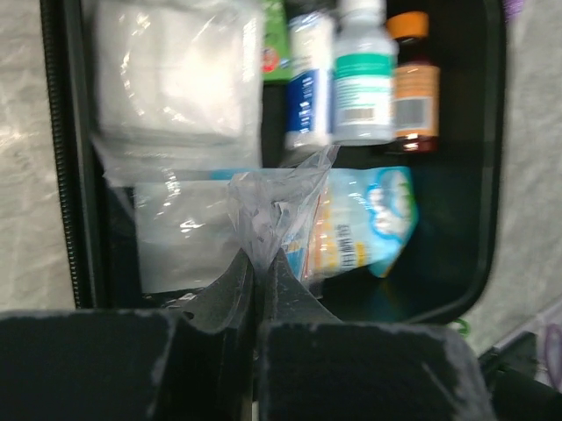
- From the camera, how far is the surface at 134,231? Measure in cm. No need to be exact. Format: JSON
- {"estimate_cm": 19}
- What's the camera depth reading for the surface at 103,92? Measure in cm. No need to be exact. Format: JSON
- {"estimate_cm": 16}
- I wonder if the surface at 207,79 is further away from the camera than the surface at 502,34. Format: JSON
- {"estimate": false}
- What distance is the surface at 516,113 from the camera at? Measure in cm. No need to be exact. Format: JSON
- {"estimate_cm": 39}
- I'm trying to tell which is farther from the camera, the surface at 503,102 or the surface at 255,65. Format: JSON
- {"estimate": "surface at 503,102"}
- How much is the distance from the surface at 255,65 to the surface at 503,102? Measure in cm. No need to be exact. Format: JSON
- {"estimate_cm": 17}
